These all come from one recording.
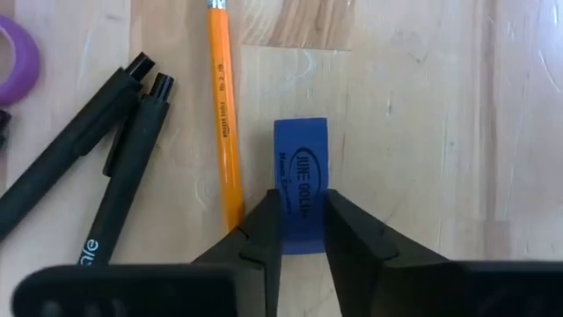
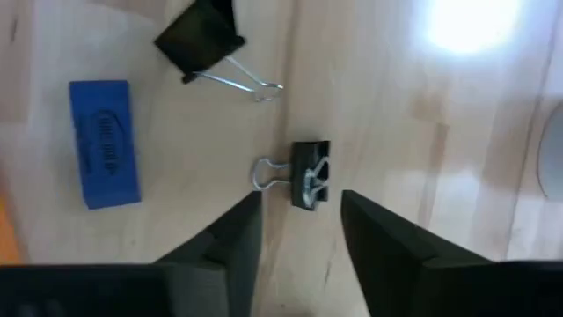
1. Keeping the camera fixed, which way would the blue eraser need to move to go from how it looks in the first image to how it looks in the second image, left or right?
left
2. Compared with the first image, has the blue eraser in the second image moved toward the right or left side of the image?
left
